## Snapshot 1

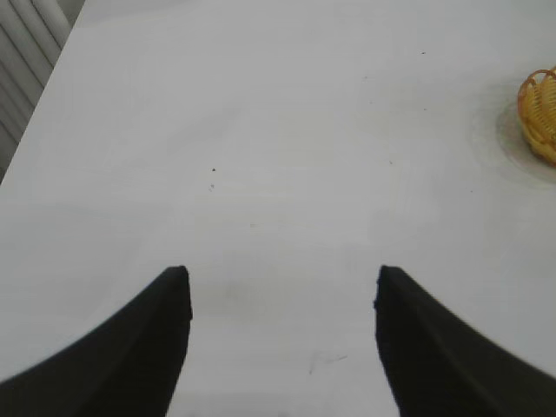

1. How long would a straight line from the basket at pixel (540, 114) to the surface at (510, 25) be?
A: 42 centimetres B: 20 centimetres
B
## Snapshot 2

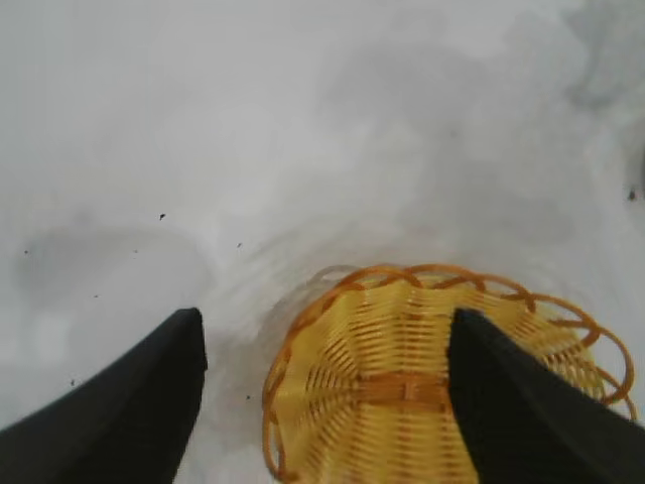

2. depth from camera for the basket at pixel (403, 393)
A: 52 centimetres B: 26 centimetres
B
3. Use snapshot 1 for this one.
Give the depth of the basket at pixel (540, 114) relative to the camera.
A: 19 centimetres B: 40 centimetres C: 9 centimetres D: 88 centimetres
B
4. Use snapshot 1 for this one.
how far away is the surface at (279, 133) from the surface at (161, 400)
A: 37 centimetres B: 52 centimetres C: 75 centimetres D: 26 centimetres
A
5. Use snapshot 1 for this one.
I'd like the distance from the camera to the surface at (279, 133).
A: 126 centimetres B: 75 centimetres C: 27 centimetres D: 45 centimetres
D
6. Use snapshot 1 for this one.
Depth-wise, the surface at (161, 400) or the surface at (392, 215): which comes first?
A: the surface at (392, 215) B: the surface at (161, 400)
B
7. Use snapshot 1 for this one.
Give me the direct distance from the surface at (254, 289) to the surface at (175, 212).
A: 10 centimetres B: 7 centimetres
A
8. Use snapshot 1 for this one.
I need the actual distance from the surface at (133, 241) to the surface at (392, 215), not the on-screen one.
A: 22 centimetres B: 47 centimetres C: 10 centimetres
A
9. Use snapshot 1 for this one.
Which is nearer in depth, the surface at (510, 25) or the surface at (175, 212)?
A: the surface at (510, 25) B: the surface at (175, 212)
B
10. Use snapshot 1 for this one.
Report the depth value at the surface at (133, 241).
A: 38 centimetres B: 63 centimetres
A
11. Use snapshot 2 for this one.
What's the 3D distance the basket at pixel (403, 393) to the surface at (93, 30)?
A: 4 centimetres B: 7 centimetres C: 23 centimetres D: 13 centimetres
C
